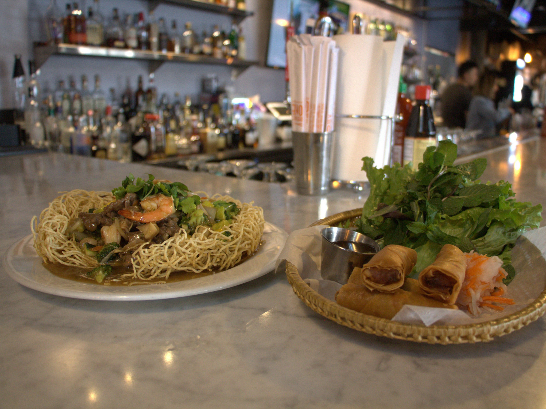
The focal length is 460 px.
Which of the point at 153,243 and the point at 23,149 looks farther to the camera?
the point at 23,149

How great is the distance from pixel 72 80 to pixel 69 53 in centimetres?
40

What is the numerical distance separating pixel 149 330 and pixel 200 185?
3.09 feet

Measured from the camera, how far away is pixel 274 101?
4.60 m

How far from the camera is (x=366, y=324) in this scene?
492 millimetres

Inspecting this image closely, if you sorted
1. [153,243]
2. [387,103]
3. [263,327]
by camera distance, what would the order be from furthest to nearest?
[387,103]
[153,243]
[263,327]

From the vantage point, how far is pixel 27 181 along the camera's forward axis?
1567 mm

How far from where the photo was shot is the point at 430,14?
20.5 feet

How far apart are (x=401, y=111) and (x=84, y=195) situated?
40.1 inches

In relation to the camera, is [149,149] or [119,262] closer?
[119,262]

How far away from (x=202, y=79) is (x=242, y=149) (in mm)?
748

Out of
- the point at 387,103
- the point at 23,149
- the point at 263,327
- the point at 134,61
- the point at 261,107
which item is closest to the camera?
the point at 263,327

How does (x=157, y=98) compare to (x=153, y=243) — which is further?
(x=157, y=98)

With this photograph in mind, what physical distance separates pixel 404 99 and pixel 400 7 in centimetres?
440

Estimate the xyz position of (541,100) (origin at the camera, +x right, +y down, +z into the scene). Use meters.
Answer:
(3.33, -1.28, 5.57)

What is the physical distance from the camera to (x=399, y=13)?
19.9ft

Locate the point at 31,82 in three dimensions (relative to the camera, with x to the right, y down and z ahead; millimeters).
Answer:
(-1407, -711, 2704)

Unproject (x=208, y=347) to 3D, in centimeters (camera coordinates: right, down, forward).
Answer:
(-8, 17, 54)

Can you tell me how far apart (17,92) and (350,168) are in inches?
89.8

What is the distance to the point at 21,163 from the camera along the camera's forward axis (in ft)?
6.32

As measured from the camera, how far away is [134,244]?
71 centimetres

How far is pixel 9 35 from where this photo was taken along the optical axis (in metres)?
2.73

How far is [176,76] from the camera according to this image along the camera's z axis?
369 cm
